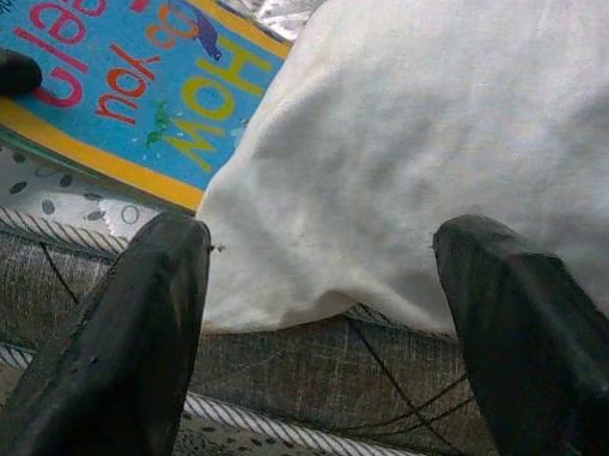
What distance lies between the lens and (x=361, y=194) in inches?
6.76

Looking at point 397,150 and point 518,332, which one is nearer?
point 518,332

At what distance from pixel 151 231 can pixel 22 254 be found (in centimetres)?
16.3

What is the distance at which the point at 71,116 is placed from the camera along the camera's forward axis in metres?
0.234

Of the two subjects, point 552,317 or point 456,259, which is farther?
point 456,259

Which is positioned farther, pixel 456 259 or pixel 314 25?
pixel 314 25

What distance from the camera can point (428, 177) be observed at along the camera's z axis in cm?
16.3

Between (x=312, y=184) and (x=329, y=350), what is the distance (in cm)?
8.0

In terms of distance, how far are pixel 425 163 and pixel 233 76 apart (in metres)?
0.182

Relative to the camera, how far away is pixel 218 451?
285 millimetres

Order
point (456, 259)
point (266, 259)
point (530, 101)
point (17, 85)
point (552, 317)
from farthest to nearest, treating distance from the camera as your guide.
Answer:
point (17, 85) > point (266, 259) > point (530, 101) > point (456, 259) > point (552, 317)

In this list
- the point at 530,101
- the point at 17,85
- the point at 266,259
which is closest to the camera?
the point at 530,101

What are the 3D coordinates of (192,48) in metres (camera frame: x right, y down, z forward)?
(-0.070, -0.112, 0.296)

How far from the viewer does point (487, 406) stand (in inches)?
3.42

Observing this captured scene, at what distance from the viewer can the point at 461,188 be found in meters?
0.160

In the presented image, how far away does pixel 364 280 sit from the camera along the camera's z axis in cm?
18.0

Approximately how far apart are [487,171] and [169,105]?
182mm

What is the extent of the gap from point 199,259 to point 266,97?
12.5cm

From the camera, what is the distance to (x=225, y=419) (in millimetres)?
242

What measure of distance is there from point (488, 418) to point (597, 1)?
0.135 metres

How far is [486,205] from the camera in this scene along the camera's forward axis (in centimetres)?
15.8

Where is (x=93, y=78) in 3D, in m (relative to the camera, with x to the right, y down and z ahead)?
(-0.111, -0.079, 0.249)

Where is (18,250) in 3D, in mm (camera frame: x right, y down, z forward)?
(-128, 10, 216)
